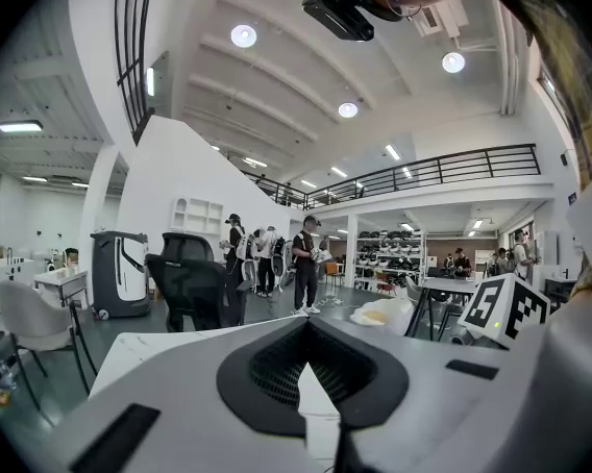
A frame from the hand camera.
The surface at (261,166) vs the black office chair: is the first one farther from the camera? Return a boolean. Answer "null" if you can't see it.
true
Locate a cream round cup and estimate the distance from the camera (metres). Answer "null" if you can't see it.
null
